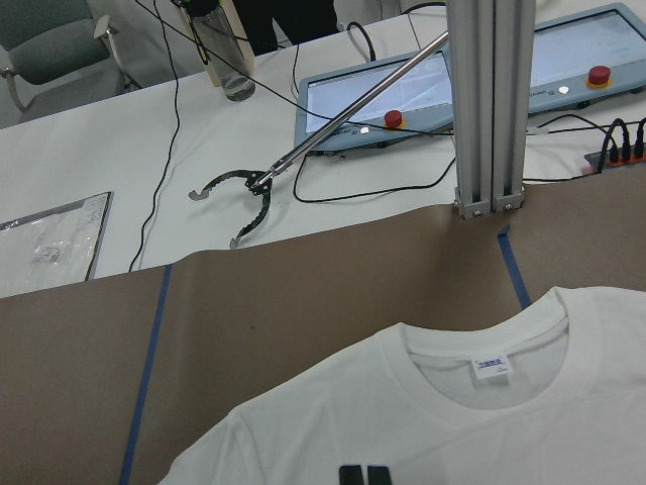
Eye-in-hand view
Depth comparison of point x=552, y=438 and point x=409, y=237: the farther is point x=409, y=237.
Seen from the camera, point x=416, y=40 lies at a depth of 977 mm.
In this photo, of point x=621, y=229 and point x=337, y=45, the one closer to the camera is point x=621, y=229.
